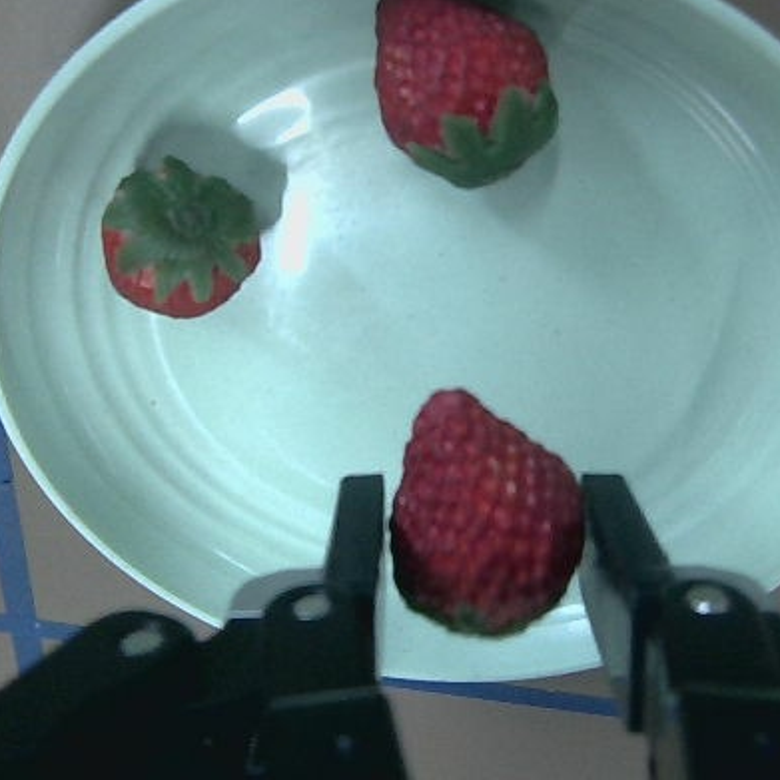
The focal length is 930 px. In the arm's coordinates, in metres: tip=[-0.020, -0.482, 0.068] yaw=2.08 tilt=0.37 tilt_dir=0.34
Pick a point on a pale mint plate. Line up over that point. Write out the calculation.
Pale mint plate: at (685, 300)
Where the gripper would land: (486, 524)
Offset right in the image: about 0.042 m
Offset up in the image: about 0.006 m
Image right, in the arm's axes = (cos(yaw), sin(yaw)) = (cos(2.08), sin(2.08)) = (-0.487, 0.873)
Image up, in the arm's axes = (-sin(yaw), cos(yaw)) = (-0.873, -0.487)
Move = offset right * image right + offset up * image up = 0.042 * (-0.487, 0.873) + 0.006 * (-0.873, -0.487) = (-0.026, 0.034) m
New position = tip + move = (-0.020, -0.482) + (-0.026, 0.034) = (-0.046, -0.448) m
Distance to move = sqrt((-0.026)^2 + 0.034^2) = 0.043 m
Lined up before moving (within 0.02 m)? 0.043 >= 0.02, so no
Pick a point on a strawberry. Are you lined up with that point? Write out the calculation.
Strawberry: at (489, 511)
Where the gripper would land: (486, 524)
Offset right in the image: about 0.001 m
Offset up in the image: about 0.021 m
Image right, in the arm's axes = (cos(yaw), sin(yaw)) = (cos(2.08), sin(2.08)) = (-0.487, 0.873)
Image up, in the arm's axes = (-sin(yaw), cos(yaw)) = (-0.873, -0.487)
Move = offset right * image right + offset up * image up = 0.001 * (-0.487, 0.873) + 0.021 * (-0.873, -0.487) = (-0.019, -0.009) m
New position = tip + move = (-0.020, -0.482) + (-0.019, -0.009) = (-0.039, -0.491) m
Distance to move = sqrt((-0.019)^2 + (-0.009)^2) = 0.021 m
Lined up (within 0.02 m)? 0.021 >= 0.02, so no
